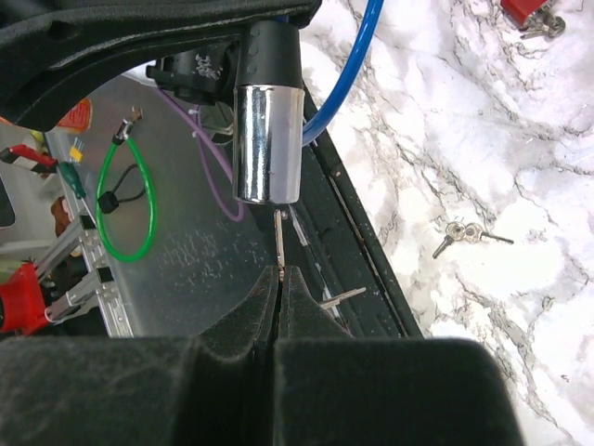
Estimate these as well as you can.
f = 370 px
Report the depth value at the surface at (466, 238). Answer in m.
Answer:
0.364
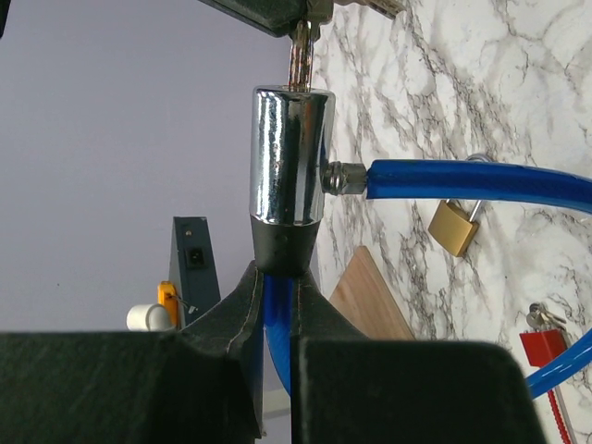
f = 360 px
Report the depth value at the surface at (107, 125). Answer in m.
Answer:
0.698
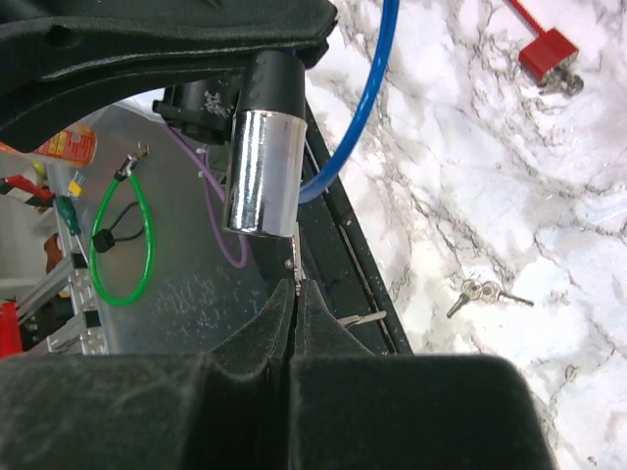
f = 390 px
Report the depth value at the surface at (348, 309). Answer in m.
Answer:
0.431
